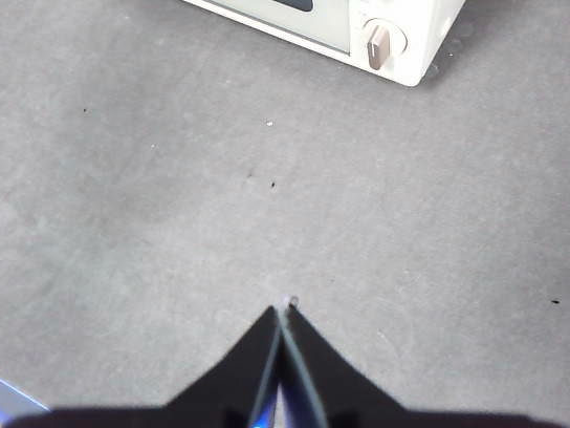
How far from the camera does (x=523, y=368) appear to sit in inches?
14.12

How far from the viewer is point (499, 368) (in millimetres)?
361

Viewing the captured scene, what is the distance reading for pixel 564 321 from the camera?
0.365 metres

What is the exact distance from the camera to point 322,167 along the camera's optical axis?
1.430 feet

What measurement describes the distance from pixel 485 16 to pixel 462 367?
0.330 metres

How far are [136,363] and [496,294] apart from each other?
30.3cm

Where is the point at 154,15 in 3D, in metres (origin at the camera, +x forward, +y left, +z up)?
(0.521, 0.142, 0.216)

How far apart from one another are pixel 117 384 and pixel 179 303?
8.3cm

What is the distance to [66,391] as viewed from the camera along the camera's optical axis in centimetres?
40.0

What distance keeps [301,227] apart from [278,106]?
12.6cm

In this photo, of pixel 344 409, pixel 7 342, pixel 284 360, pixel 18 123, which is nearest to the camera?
pixel 344 409

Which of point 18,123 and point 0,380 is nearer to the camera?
point 0,380

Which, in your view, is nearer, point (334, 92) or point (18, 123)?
point (334, 92)

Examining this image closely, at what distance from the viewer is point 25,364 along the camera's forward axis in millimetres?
413

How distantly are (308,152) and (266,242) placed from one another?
0.094m

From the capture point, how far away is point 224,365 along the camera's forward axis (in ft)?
0.305

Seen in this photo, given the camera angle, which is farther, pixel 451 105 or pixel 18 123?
pixel 18 123

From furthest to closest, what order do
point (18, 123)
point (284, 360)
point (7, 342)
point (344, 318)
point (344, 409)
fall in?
point (18, 123), point (7, 342), point (344, 318), point (284, 360), point (344, 409)

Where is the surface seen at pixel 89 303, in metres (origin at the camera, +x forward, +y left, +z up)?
(0.423, 0.175, -0.080)

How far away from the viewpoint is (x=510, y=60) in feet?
1.456

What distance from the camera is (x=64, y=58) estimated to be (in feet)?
1.699

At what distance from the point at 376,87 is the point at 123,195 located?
0.865 ft

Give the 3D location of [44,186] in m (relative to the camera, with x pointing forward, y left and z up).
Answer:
(0.469, 0.237, 0.027)
